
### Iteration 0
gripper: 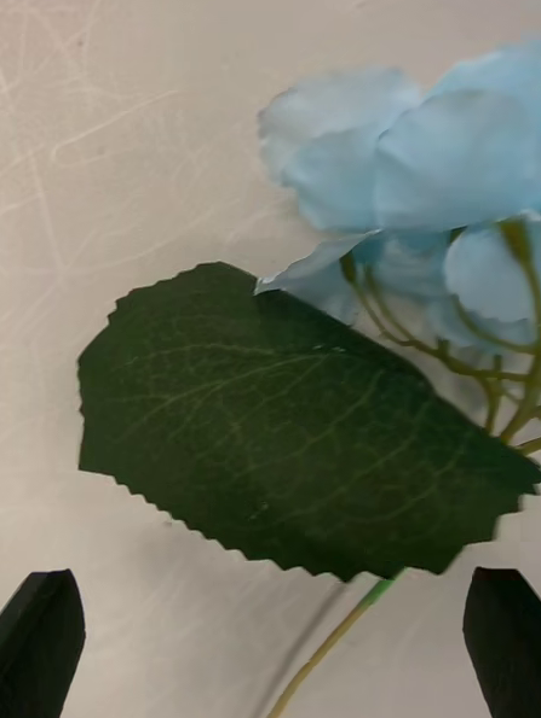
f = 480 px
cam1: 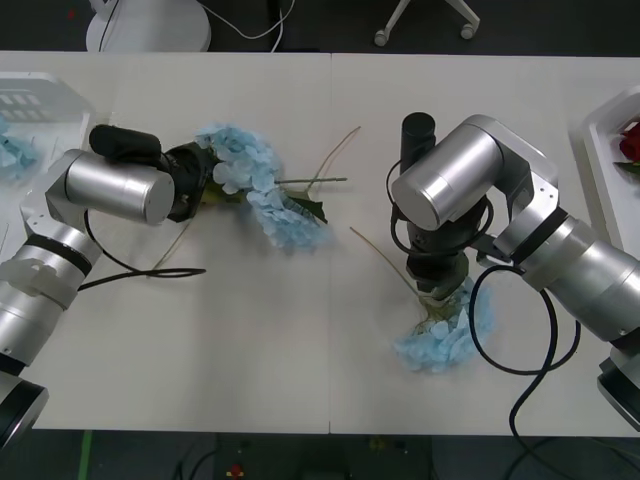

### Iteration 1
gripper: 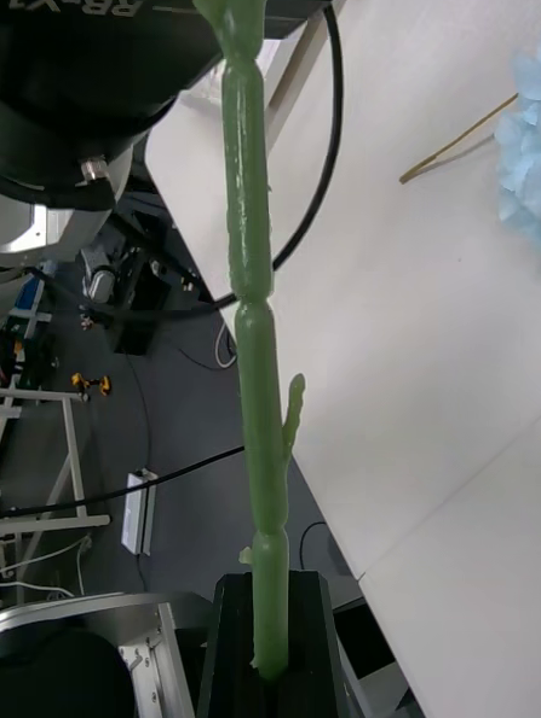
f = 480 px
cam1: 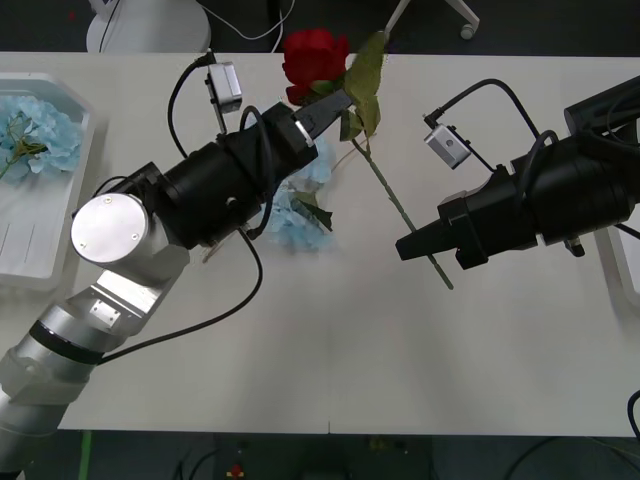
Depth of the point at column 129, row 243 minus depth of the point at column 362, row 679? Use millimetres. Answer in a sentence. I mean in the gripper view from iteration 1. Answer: Measured from the camera, the point at column 129, row 243 sits behind the point at column 362, row 679 by 2012 millimeters.
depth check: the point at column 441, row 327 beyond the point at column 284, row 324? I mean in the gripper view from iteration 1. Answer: no
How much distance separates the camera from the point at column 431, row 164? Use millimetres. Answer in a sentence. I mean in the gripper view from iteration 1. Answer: The point at column 431, row 164 appears at a camera distance of 383 millimeters.
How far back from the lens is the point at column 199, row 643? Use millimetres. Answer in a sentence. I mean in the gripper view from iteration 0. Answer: The distance between the lens and the point at column 199, row 643 is 154 millimeters.
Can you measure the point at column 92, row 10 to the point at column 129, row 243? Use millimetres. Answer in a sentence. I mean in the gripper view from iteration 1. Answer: The segment joining the point at column 92, row 10 and the point at column 129, row 243 has a length of 2648 millimeters.
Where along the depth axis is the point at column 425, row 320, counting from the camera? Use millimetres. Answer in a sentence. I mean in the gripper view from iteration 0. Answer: Looking through the camera, the point at column 425, row 320 is about 137 millimeters away.
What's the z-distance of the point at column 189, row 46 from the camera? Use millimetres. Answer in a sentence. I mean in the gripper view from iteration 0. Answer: The z-distance from the camera to the point at column 189, row 46 is 121 millimeters.
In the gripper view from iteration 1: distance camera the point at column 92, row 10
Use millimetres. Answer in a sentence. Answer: The point at column 92, row 10 is at a depth of 106 millimeters.
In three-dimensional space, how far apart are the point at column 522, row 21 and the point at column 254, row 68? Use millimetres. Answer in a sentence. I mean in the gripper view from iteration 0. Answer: The estimated distance from the point at column 254, row 68 to the point at column 522, row 21 is 73 millimeters.
